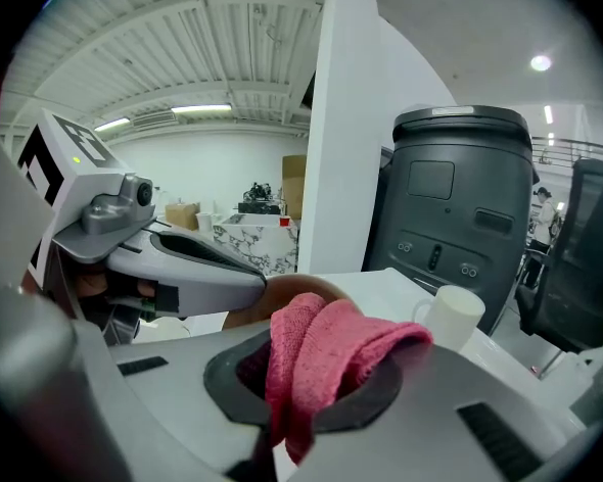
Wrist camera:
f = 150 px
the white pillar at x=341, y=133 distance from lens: 0.5 meters
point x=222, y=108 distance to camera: 2.4 meters
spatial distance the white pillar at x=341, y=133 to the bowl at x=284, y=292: 0.6 meters
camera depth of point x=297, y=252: 0.9 meters
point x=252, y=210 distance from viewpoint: 1.6 meters
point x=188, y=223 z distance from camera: 3.1 meters
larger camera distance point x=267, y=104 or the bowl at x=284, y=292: point x=267, y=104
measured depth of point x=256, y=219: 1.2 meters
